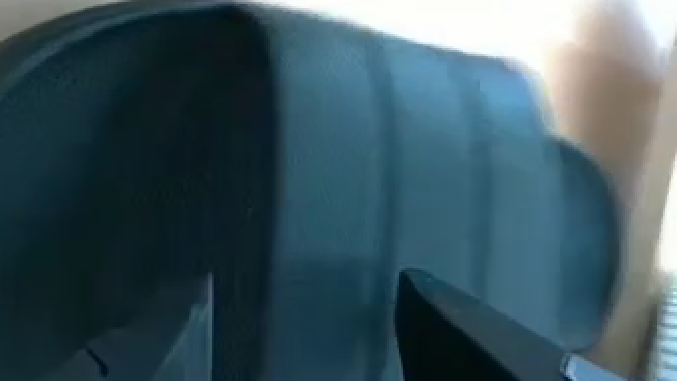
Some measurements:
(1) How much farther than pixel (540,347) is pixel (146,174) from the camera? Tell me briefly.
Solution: Along the optical axis, pixel (146,174) is offset behind pixel (540,347) by 3.8 centimeters.
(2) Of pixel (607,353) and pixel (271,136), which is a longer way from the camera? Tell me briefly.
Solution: Comparing how far pixel (607,353) and pixel (271,136) are from the camera, the farther is pixel (607,353).
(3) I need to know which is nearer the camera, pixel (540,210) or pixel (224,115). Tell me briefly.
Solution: Of pixel (540,210) and pixel (224,115), the camera is closer to pixel (224,115).
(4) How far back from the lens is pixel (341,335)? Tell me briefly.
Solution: Relative to the camera, pixel (341,335) sits at a depth of 10.8 centimeters.
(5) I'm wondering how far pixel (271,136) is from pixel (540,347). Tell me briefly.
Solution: The actual distance between pixel (540,347) and pixel (271,136) is close to 5.0 centimeters.
